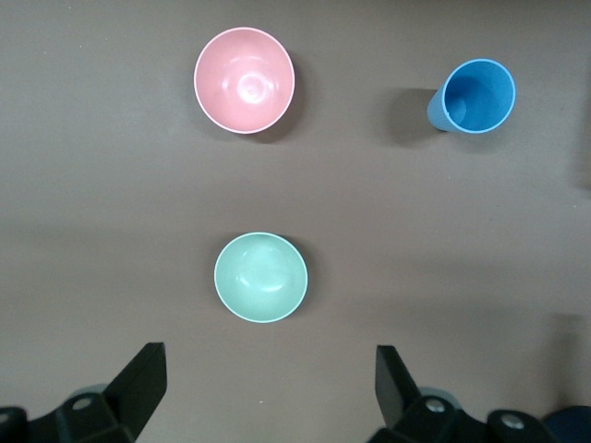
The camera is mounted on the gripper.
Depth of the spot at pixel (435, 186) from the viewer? 0.525 m
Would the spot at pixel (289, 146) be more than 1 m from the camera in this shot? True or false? false
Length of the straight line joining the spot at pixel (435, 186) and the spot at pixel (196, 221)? 0.367 m
